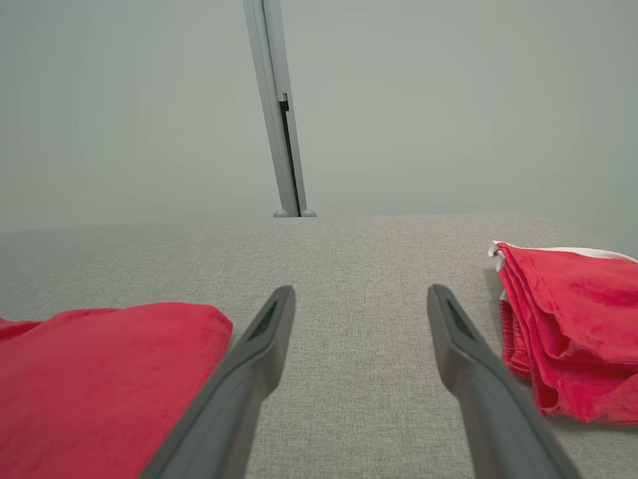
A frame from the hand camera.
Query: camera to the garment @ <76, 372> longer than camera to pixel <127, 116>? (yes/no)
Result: No
